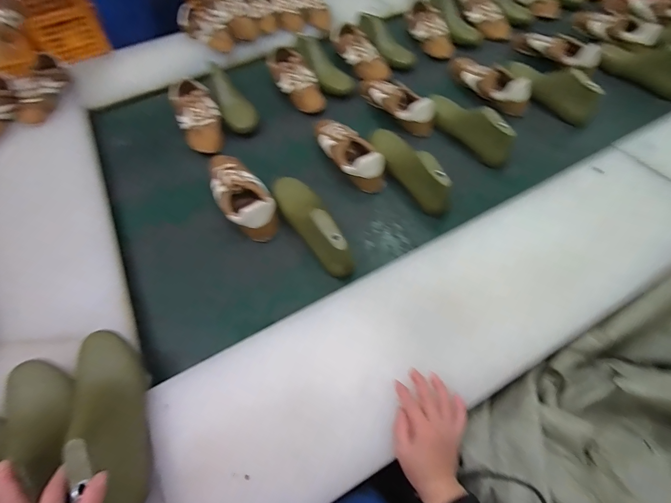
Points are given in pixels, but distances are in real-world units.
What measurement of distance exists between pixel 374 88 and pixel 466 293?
1.997 feet

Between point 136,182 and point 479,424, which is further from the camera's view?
point 136,182

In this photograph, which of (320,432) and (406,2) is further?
(406,2)

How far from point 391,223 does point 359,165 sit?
0.460 feet

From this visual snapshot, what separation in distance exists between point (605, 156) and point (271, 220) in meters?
0.73

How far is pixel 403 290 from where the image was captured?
0.55 metres

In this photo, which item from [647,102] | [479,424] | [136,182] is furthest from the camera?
[647,102]

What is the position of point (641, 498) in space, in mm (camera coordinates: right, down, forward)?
(416, 336, 446)

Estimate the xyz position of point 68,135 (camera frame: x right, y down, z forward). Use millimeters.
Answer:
(-692, -302, 851)

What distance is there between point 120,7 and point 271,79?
0.66 m

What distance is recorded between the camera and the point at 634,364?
1.863 feet

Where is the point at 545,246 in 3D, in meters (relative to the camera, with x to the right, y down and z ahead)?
(0.355, -0.008, 0.555)

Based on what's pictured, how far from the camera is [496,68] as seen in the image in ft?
2.81

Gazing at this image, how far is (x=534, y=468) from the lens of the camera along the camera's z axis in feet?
1.50

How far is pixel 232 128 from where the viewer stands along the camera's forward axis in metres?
0.85

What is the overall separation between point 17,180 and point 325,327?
2.633ft

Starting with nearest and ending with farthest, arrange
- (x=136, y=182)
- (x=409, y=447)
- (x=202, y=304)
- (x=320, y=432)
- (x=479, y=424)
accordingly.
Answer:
(x=409, y=447)
(x=320, y=432)
(x=479, y=424)
(x=202, y=304)
(x=136, y=182)

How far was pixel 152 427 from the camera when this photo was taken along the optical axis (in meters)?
0.45

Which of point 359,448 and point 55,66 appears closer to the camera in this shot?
point 359,448

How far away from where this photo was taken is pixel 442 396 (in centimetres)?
44.3

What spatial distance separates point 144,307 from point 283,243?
0.28 metres

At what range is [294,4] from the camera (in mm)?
1048

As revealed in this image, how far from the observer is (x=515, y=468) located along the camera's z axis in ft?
1.53
